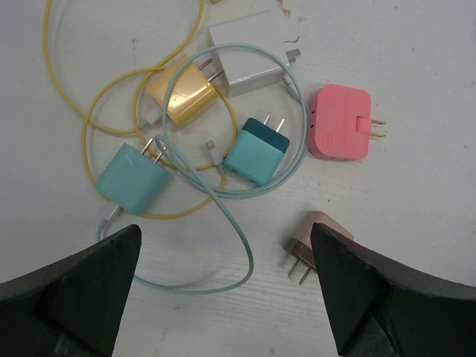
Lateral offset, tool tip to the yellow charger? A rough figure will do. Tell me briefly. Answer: Roughly 0.04 m left for the yellow charger.
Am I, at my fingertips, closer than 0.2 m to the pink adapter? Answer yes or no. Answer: yes
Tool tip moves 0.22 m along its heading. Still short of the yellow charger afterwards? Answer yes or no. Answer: no
